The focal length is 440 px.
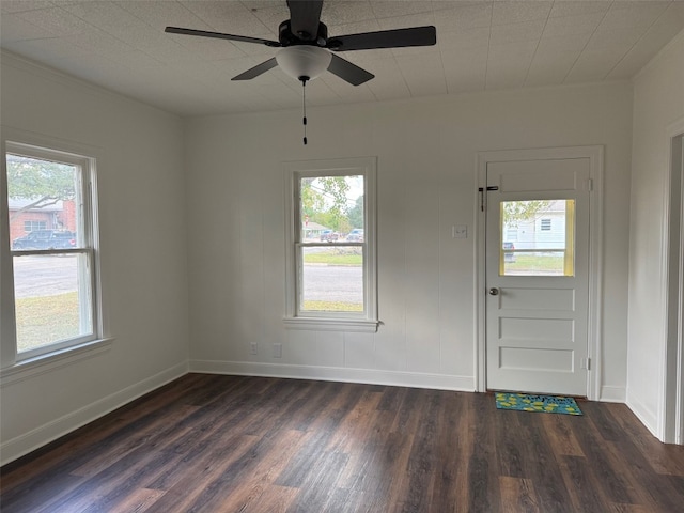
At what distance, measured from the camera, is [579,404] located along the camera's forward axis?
3609mm

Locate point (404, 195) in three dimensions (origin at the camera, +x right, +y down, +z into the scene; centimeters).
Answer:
(56, -55, 401)

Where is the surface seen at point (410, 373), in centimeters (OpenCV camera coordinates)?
(63, 108, 409)

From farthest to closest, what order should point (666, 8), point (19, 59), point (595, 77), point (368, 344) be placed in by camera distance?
1. point (368, 344)
2. point (595, 77)
3. point (19, 59)
4. point (666, 8)

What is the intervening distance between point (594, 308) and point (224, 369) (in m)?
3.46

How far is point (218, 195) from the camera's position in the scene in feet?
14.7

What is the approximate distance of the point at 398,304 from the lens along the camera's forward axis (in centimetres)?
409

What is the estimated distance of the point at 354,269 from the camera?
4223 millimetres

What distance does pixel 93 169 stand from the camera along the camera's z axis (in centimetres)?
346

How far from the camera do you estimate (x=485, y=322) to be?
3.87 meters

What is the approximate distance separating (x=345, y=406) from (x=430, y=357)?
3.02 ft

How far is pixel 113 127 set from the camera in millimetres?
3652

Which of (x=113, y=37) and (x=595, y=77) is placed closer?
(x=113, y=37)

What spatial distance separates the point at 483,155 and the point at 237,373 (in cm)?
313

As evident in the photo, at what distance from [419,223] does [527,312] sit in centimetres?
119

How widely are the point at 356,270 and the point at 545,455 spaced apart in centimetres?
214

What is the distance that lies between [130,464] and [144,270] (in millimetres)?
1769

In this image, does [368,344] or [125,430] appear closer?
[125,430]

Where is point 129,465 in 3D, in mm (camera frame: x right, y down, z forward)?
(-1305, 1285, 2736)

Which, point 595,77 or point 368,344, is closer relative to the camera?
point 595,77

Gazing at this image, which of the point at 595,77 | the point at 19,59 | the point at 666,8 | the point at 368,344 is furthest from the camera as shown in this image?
the point at 368,344

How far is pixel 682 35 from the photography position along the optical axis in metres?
2.65

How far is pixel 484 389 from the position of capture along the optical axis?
3898 millimetres
